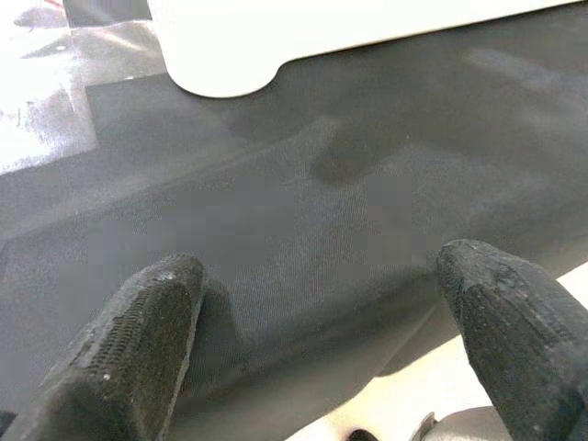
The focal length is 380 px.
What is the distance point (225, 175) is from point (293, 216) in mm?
34

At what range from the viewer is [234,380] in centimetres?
10.1

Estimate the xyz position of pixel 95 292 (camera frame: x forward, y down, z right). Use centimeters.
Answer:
(11.1, 2.1, -6.0)

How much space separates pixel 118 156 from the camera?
152 millimetres

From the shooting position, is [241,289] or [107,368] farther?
[241,289]

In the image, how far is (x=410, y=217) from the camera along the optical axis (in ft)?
0.467

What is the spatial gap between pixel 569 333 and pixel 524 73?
206mm

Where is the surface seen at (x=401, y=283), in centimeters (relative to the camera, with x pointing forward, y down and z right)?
(12.3, 2.0, 3.5)

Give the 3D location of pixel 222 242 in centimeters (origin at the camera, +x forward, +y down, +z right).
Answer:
(12.8, 0.7, -2.5)

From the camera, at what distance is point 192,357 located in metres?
0.100

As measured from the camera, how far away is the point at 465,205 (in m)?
0.151

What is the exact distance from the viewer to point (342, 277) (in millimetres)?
122

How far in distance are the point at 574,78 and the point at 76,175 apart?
267mm

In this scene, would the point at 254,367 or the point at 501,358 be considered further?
the point at 254,367

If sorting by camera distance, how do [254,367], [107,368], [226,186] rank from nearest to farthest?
[107,368] < [254,367] < [226,186]

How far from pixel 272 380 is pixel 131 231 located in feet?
0.226

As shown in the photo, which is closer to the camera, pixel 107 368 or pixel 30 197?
pixel 107 368

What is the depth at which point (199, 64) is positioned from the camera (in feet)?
0.577

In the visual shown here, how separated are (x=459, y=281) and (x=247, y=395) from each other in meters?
0.063

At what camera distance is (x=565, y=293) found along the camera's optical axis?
0.220 feet

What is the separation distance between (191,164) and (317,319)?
3.29 inches

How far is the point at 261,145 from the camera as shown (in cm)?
16.0

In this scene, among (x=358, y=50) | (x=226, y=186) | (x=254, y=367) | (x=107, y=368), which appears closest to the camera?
(x=107, y=368)
